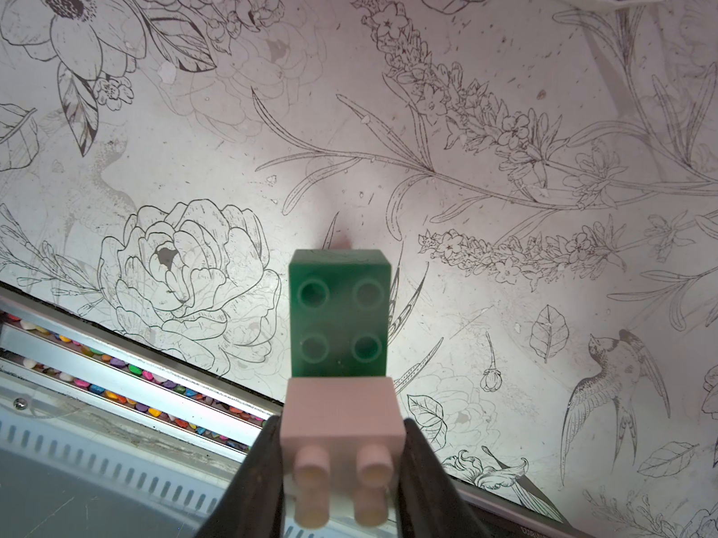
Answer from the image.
Check which of the point at column 411, row 293 and the point at column 310, row 318 is farther from the camera.
the point at column 411, row 293
Which sits closer to the camera, the point at column 431, row 362 or the point at column 528, row 108, in this frame?
the point at column 528, row 108
If I'm looking through this camera, how far away is the point at column 238, row 436? Round it.
26 cm
Hey, which is nearer the camera, the point at column 137, row 373 or the point at column 330, row 366?
the point at column 330, row 366
